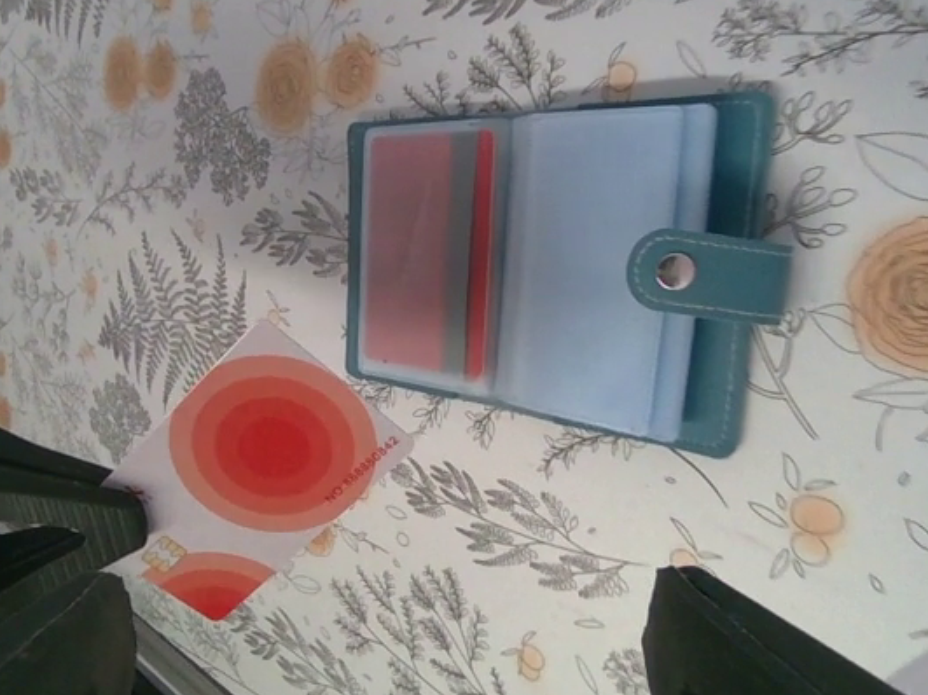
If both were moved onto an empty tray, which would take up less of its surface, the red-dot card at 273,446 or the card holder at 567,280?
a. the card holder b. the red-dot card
b
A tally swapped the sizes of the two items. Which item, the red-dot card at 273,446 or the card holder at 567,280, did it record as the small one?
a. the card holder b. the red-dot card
a
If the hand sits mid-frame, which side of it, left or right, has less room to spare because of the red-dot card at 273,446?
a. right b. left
b
